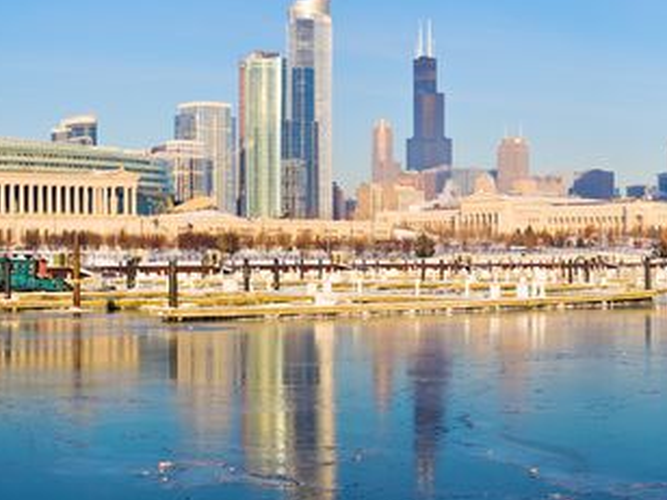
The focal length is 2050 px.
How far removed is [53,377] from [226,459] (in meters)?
10.3

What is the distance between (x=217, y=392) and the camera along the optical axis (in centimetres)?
2708

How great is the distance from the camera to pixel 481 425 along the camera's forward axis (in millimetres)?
23100

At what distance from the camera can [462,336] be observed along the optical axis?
135 ft

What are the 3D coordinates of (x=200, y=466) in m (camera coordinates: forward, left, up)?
(19.39, 1.26, -2.05)

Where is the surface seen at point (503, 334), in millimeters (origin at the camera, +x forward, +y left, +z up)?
(42151, -3452, -1719)

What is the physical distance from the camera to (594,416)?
24.3 metres

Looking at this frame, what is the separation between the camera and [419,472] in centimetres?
1904

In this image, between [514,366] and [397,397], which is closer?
[397,397]

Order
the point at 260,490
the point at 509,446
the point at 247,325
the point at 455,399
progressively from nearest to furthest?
the point at 260,490 → the point at 509,446 → the point at 455,399 → the point at 247,325

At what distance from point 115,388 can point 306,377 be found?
324 centimetres

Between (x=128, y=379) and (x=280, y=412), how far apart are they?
534cm

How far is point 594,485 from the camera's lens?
1835 cm

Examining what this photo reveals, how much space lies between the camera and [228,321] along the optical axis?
4674cm

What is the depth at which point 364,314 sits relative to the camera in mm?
49278

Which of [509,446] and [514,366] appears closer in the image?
[509,446]

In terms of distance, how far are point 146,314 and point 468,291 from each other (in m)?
13.6

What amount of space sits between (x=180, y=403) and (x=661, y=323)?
24.1m

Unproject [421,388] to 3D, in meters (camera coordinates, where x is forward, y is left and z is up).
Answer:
(27.84, -1.17, -1.87)

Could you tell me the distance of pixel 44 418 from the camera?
77.7ft

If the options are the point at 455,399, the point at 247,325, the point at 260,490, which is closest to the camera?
the point at 260,490

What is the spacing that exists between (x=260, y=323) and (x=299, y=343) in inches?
297
